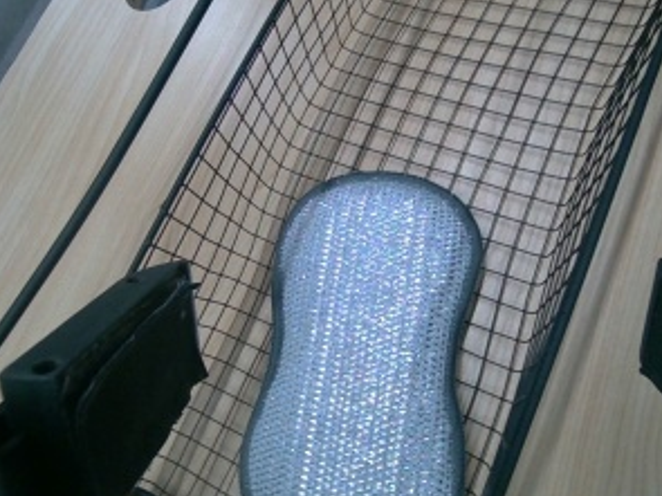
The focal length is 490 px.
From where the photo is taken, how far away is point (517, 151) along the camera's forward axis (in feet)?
0.775

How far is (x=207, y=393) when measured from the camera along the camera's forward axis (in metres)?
0.248

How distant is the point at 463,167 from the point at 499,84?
50 millimetres

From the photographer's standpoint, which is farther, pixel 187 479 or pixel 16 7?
pixel 16 7

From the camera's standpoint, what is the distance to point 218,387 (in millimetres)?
247

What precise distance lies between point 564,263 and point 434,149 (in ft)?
0.288

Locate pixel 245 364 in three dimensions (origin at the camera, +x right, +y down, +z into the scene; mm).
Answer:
(-42, 58, 246)

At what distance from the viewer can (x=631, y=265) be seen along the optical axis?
204mm

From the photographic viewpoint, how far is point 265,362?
9.56 inches

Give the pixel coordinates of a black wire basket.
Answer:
[604,194]

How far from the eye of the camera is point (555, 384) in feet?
0.653

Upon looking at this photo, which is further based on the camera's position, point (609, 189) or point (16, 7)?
point (16, 7)

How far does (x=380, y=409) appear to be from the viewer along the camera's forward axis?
201 mm

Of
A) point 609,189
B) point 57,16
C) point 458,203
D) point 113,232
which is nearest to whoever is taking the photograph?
point 609,189

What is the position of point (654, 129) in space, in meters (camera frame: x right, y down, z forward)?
(0.152, -0.056, 0.218)

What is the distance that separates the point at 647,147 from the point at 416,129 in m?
0.111

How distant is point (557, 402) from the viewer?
197 mm

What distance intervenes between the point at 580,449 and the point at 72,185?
317mm
